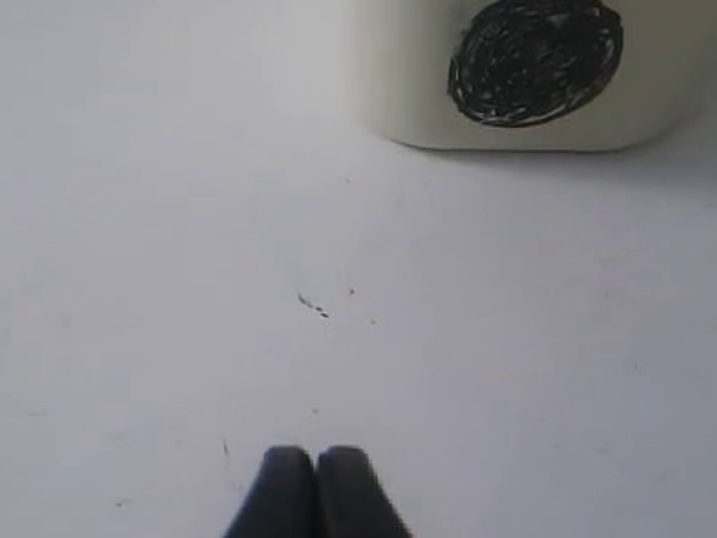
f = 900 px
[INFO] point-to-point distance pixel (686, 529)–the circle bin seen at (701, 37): 20 cm
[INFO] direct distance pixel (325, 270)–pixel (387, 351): 5 cm
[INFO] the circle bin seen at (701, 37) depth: 36 cm
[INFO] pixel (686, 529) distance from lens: 26 cm
